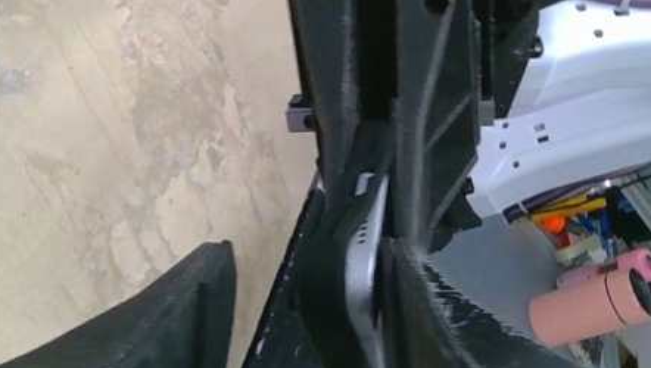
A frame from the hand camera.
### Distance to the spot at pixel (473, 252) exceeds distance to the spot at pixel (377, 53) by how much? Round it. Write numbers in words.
fifty-seven centimetres

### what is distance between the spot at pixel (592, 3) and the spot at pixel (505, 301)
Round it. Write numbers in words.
forty-nine centimetres

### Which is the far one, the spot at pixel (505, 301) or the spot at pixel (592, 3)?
the spot at pixel (505, 301)

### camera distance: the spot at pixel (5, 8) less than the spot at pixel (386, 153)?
no

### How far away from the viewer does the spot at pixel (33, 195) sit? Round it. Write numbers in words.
forty centimetres

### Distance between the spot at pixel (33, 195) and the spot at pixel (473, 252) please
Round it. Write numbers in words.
fifty-one centimetres

